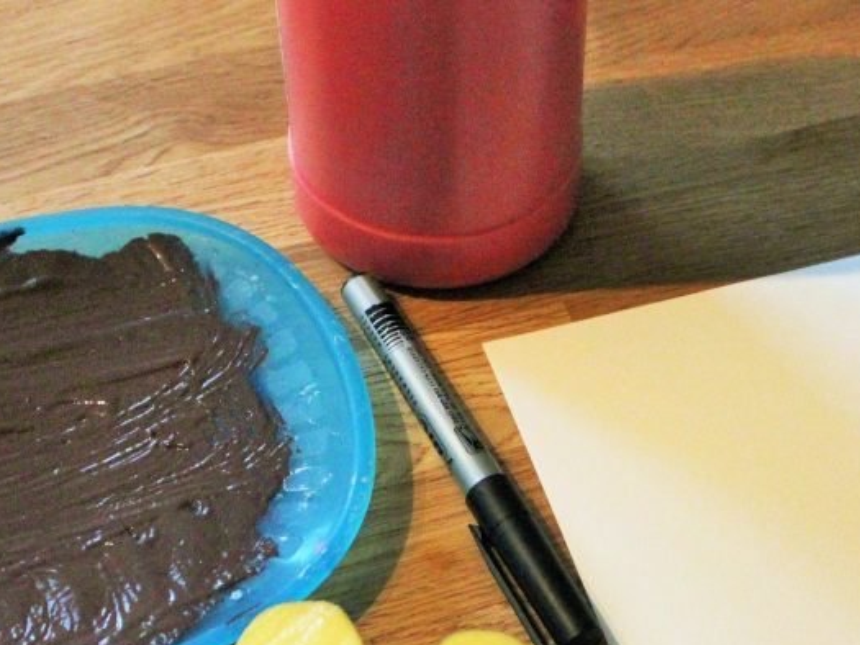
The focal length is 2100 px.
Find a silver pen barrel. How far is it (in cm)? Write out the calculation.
Pixel: (421, 382)
Edges: (354, 277), (484, 478)
Apparent span = √((484 - 354)² + (478 - 277)²) = 239 px
Actual span ≈ 7.0 cm
Depth = focal length × actual span / apparent span = 2100 × 7.0 / 239 = 61.5 cm
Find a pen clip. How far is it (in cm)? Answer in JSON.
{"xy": [516, 598], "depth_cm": 58.0}
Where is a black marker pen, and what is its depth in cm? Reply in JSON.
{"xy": [480, 487], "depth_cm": 58.7}
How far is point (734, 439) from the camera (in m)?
0.615
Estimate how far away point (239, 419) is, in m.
0.594
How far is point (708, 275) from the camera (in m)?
0.656
